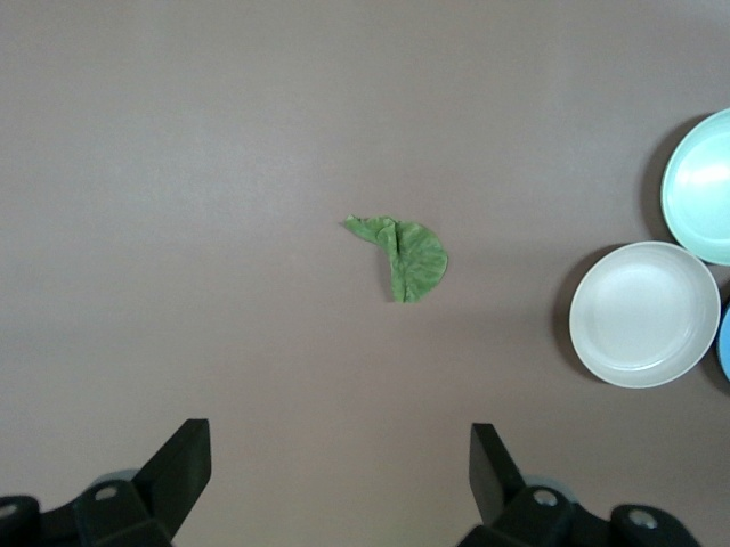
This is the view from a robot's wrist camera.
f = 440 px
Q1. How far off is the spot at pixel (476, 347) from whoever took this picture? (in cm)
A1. 61.5 centimetres.

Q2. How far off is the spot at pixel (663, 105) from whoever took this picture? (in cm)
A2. 56.3 centimetres.

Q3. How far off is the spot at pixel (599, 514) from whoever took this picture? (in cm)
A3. 65.1 centimetres.

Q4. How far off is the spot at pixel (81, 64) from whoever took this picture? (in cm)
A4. 56.6 centimetres.

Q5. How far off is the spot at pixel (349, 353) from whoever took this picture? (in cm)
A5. 62.0 centimetres.

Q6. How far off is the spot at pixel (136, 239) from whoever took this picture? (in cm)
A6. 60.0 centimetres.

